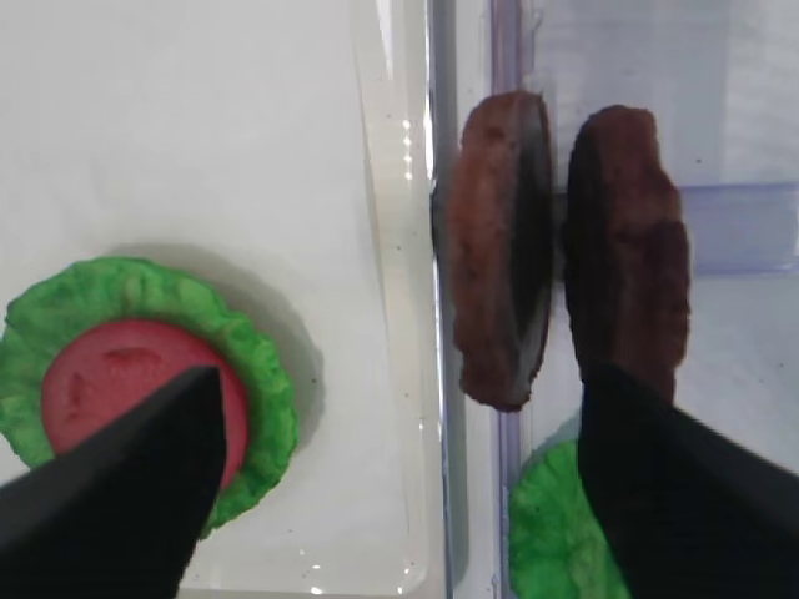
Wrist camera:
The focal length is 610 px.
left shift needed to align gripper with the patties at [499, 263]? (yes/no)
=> no
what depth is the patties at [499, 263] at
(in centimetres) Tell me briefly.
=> The patties at [499, 263] lie at roughly 14.6cm from the camera.
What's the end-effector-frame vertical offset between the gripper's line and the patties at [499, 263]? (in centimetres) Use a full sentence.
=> In the gripper frame, the vertical correction needed to align with the patties at [499, 263] is 1.8cm up.
